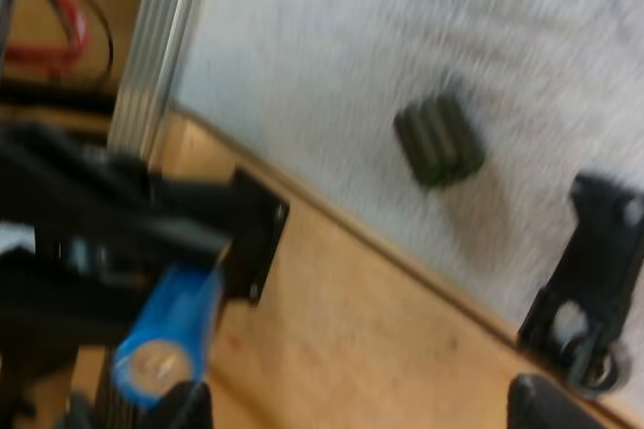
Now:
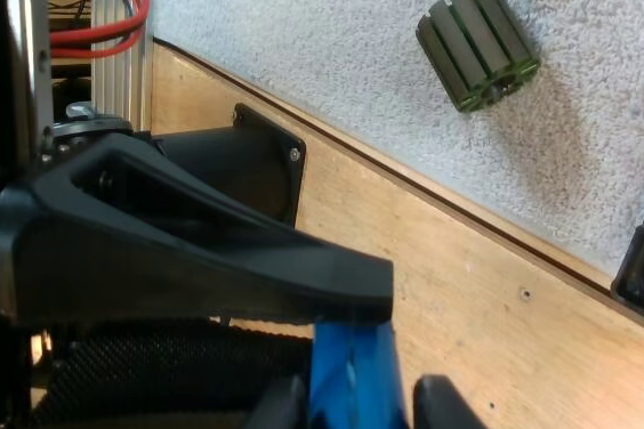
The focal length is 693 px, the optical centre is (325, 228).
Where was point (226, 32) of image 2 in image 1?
[238, 108]
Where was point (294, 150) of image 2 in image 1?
[279, 209]
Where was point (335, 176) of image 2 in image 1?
[310, 235]
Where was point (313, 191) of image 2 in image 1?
[289, 246]
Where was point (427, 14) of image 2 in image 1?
[403, 114]
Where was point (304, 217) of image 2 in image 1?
[278, 266]
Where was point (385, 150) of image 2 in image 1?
[356, 216]
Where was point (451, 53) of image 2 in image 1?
[419, 140]
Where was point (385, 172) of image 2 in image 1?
[353, 235]
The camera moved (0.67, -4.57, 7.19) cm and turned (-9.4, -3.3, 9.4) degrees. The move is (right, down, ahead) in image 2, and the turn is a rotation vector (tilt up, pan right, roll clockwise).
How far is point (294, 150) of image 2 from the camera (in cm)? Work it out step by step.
Same point in image 1: (279, 209)
Lens distortion: small
Without the rotation = (279, 209) rotated by (9.4, 3.3, -9.4) degrees = (306, 99)
Shift in y = 99 - 150 = -51 px
Pixels from centre = 99 - 228 = -129 px
Depth = (focal length * move down - pixels from centre * move ahead) / shift = (693 * (-4.57) - (-129) * 7.19) / (-51) = (-3167.01 - (-927.51)) / (-51) = -2239.5 / (-51) = 43.9 cm
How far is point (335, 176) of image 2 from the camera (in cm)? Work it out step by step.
Same point in image 1: (310, 235)
Lens distortion: small
Without the rotation = (310, 235) rotated by (9.4, 3.3, -9.4) degrees = (342, 120)
Shift in y = 120 - 176 = -56 px
Pixels from centre = 120 - 228 = -108 px
Depth = (focal length * move down - pixels from centre * move ahead) / shift = (693 * (-4.57) - (-108) * 7.19) / (-56) = (-3167.01 - (-776.52)) / (-56) = -2390.49 / (-56) = 42.7 cm
